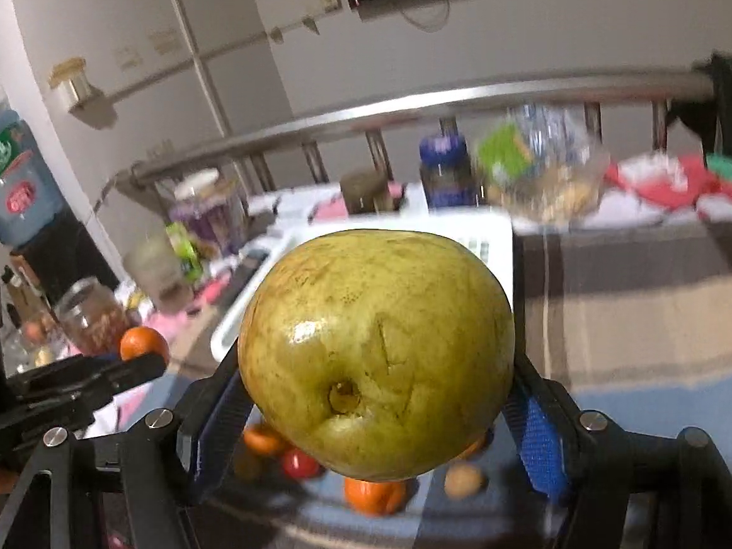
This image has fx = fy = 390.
### Planning a pinch grasp: is the blue-lidded jar at (446, 175) narrower than the 37 millimetres finger gap? Reply YES or NO.
NO

### From the image, estimate how long the blue-lidded jar at (446, 175) really is. Tell me briefly.
The length of the blue-lidded jar at (446, 175) is about 97 millimetres.

### Along the viewing direction, how far away is the metal rail at (657, 87)? Tell me briefly.
Looking through the camera, the metal rail at (657, 87) is about 491 millimetres away.

